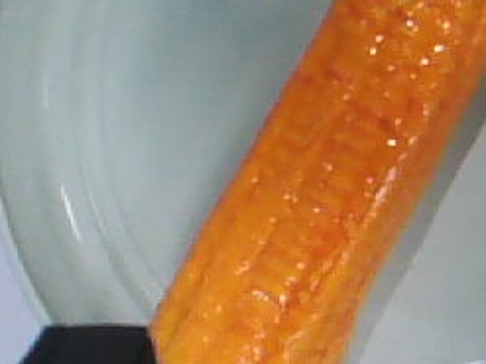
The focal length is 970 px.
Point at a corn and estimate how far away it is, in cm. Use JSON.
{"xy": [339, 248], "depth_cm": 19.8}
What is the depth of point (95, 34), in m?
0.242
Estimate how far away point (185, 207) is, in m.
0.240
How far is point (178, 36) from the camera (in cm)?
24.1
